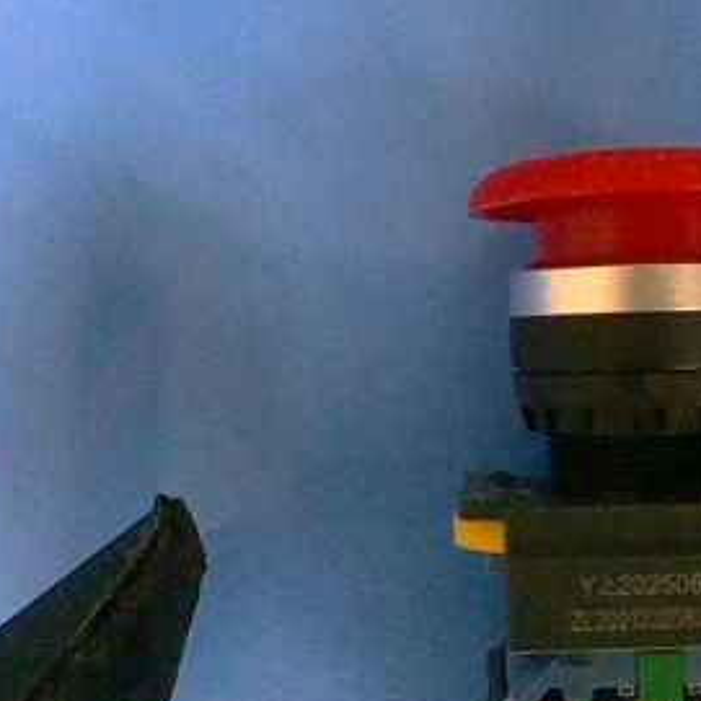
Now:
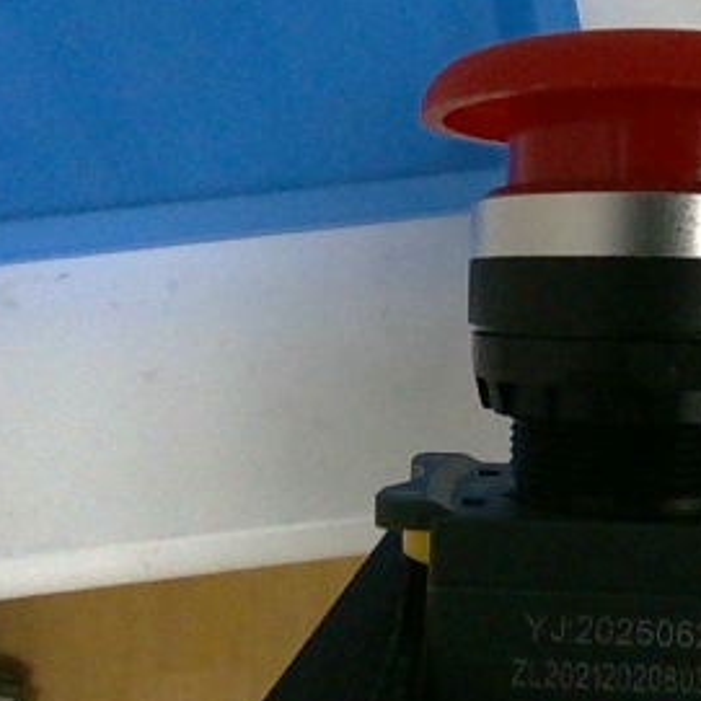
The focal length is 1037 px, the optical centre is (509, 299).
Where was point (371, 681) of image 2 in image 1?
on the gripper
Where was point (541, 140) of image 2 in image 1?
moved
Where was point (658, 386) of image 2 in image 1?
moved
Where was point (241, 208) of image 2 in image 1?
out of view
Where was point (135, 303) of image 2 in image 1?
out of view
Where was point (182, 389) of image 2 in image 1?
out of view
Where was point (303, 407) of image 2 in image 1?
out of view
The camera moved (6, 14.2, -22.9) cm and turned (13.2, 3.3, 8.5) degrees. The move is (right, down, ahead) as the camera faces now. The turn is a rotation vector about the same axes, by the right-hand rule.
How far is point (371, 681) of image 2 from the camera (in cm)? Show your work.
Same point in image 1: it moves with the camera, so can't triangulate
Depth ≈ 7.3 cm
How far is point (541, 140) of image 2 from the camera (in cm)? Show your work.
Same point in image 1: it moved, so can't triangulate
Depth ≈ 8.4 cm
